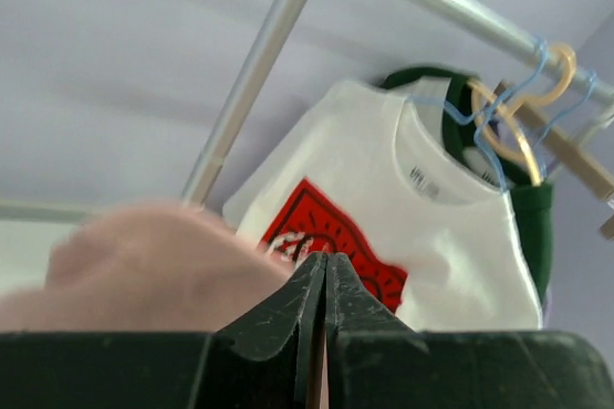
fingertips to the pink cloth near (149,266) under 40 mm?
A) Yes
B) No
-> B)
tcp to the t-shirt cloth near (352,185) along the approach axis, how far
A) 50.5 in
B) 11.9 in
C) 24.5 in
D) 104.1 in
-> B)
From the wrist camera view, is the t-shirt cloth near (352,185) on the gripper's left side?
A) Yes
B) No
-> B)
